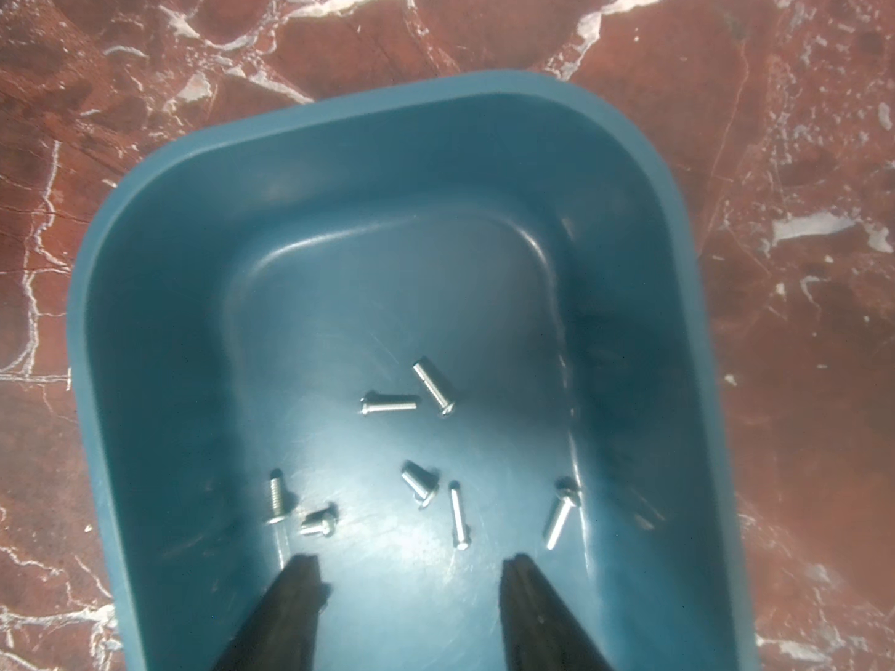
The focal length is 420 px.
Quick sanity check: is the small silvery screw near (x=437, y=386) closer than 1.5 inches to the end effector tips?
No
